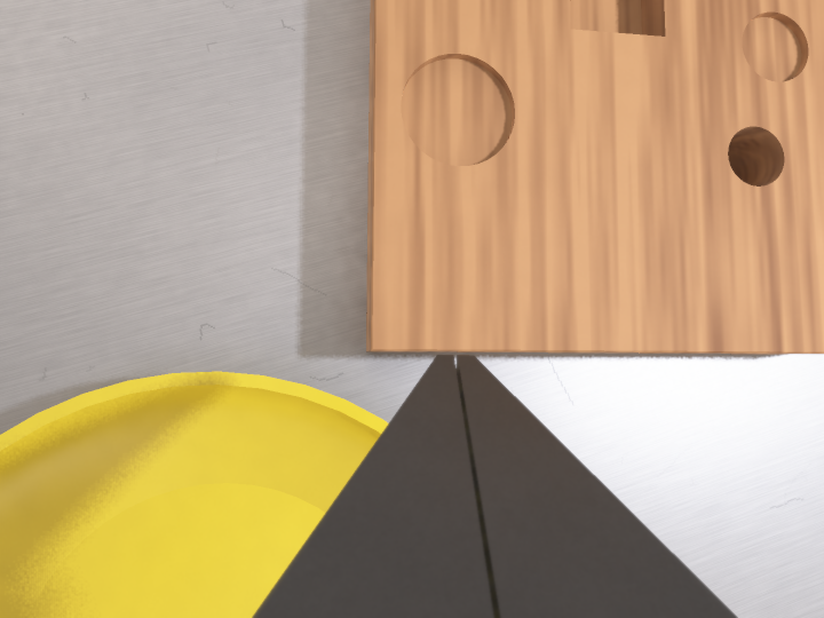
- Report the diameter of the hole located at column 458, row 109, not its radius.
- approximately 0.039 m
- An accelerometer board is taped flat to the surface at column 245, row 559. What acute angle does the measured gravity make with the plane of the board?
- approximately 90°
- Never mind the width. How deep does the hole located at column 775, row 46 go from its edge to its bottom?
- approximately 0.003 m
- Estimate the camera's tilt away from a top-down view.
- approximately 9°
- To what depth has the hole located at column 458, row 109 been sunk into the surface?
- approximately 0.003 m
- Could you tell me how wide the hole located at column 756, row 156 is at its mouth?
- approximately 0.022 m
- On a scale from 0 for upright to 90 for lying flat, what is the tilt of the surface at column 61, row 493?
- approximately 60°
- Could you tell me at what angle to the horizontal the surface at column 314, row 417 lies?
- approximately 43°
